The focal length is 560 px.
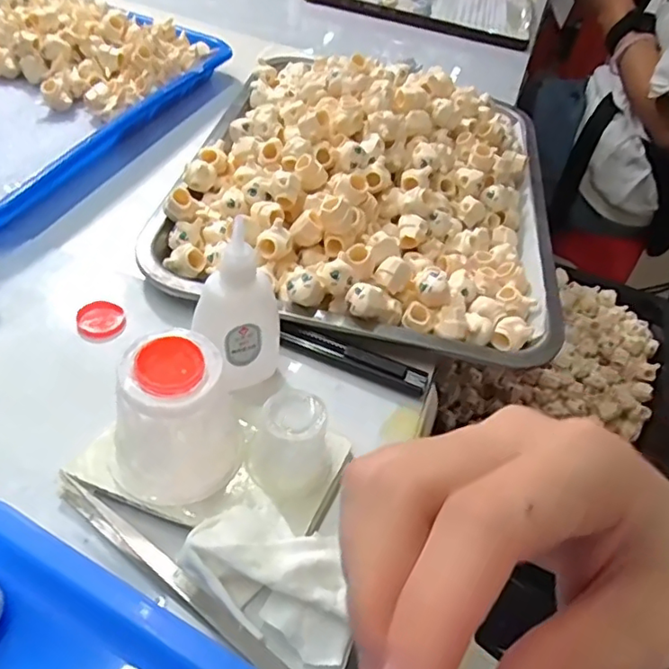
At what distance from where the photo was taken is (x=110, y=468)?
0.807ft

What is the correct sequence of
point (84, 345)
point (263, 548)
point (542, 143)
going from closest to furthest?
1. point (263, 548)
2. point (84, 345)
3. point (542, 143)

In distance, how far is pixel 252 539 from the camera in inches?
8.79

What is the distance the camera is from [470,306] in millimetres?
352

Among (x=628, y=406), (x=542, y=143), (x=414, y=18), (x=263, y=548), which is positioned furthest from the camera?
(x=542, y=143)

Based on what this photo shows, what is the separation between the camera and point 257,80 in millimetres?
484

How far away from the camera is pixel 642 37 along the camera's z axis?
31.45 inches

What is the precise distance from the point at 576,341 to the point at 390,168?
33.2 centimetres

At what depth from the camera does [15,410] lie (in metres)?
0.269

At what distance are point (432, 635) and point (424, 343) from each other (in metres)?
0.221

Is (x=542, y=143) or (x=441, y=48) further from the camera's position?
(x=542, y=143)

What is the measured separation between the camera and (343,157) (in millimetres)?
376

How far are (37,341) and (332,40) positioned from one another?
0.622 metres

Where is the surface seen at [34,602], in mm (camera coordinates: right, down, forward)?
(-113, 101, 210)

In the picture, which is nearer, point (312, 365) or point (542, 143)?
point (312, 365)

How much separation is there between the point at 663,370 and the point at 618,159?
1.347ft

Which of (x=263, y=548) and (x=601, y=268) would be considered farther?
(x=601, y=268)

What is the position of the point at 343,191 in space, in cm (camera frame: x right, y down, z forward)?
(0.5, -9.0, 35.9)

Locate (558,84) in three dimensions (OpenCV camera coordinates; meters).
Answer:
(0.382, -0.425, 0.972)

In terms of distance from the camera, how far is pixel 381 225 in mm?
391

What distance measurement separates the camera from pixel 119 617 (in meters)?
0.195

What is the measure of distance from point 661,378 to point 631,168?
1.351 ft

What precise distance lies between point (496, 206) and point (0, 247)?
331 millimetres
